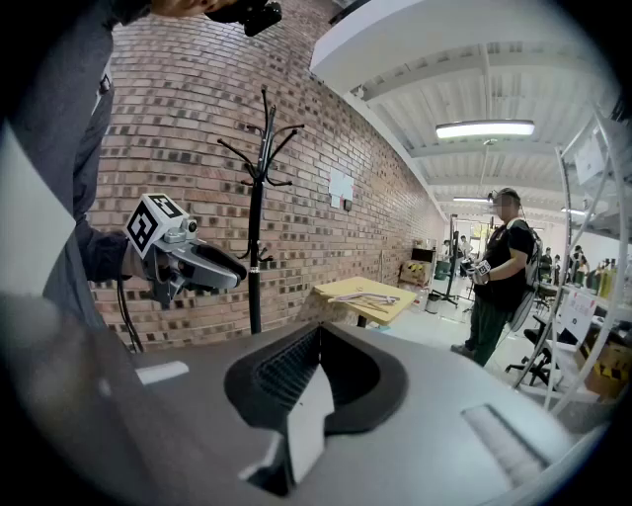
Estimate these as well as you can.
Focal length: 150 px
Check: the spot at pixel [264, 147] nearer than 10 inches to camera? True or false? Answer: False.
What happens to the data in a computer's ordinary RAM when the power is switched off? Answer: It is lost, because ordinary RAM needs power to hold its data.
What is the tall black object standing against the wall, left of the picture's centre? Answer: A coat stand
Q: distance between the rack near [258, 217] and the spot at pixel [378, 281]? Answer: Approx. 66.4 inches.
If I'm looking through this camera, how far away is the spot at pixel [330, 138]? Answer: Approx. 39.3 inches.
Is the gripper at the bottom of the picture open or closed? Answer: Unclear from this view
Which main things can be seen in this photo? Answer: Brick wall, coat stand, yellow table, people, handheld device with marker cube, ceiling light, metal shelving
